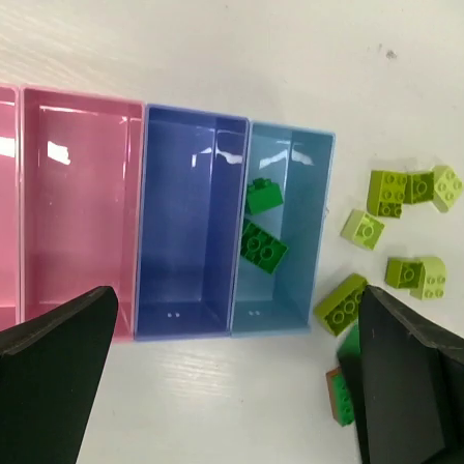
Input: If the picture were flipped upside down, would the green brick located at <264, 194> be above the yellow-green lego located at <336, 311>?
Output: no
Input: From this camera angle, which side of the yellow-green lego located at <336, 311> should you search to find the green brick located at <264, 194>: right or left?
Output: left
Input: Would panning the wrist camera slightly right bring the yellow-green lego located at <336, 311> nearer the image centre?
Output: yes
